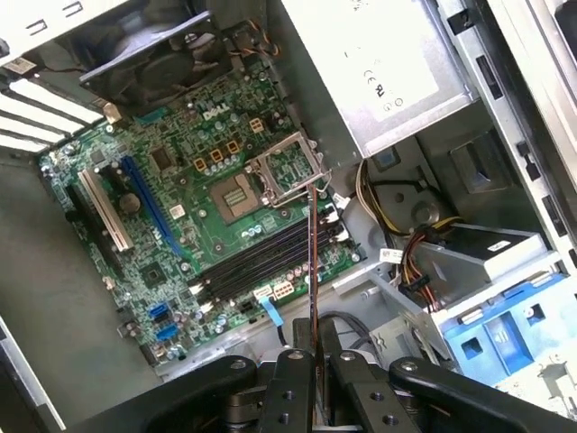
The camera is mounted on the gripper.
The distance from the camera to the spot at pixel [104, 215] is 34.2 cm.
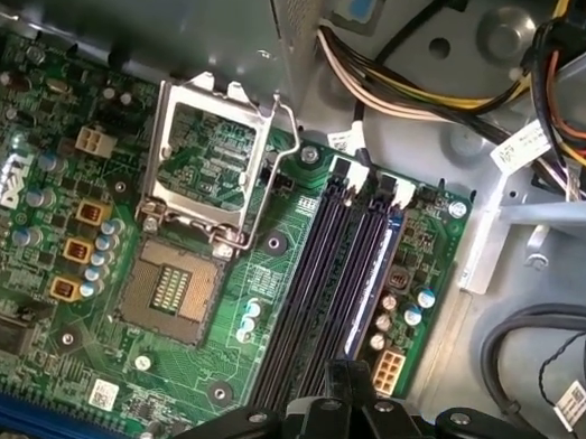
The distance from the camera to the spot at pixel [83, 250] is 20.1 cm.
